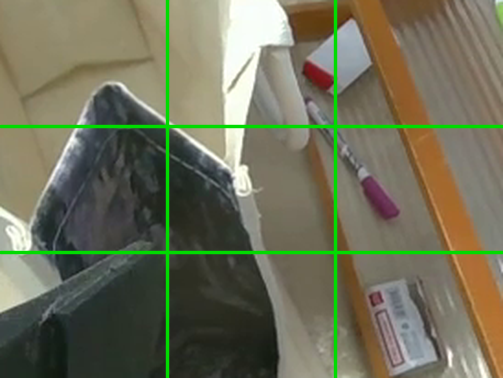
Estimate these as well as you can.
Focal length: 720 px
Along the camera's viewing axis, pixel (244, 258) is 33.2 centimetres out.
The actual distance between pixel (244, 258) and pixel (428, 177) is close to 14.5 centimetres.
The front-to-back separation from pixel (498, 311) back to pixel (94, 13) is 21.7 centimetres.
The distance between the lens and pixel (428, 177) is 42.2 centimetres.
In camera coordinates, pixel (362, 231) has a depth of 58.0 centimetres.
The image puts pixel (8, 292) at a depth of 57.8 centimetres.
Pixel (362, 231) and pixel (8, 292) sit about 27.2 centimetres from each other.
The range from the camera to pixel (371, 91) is 65.6 centimetres.
